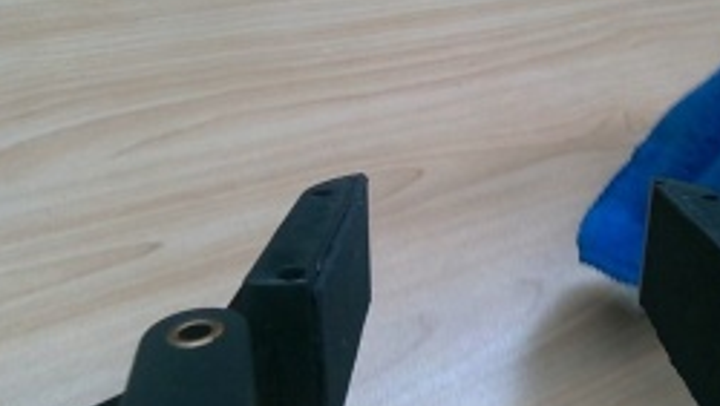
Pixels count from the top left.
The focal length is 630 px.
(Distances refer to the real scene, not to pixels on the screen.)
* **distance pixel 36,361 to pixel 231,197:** 80 mm
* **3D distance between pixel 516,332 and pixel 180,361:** 156 mm
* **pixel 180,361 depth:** 67 mm
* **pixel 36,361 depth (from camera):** 197 mm
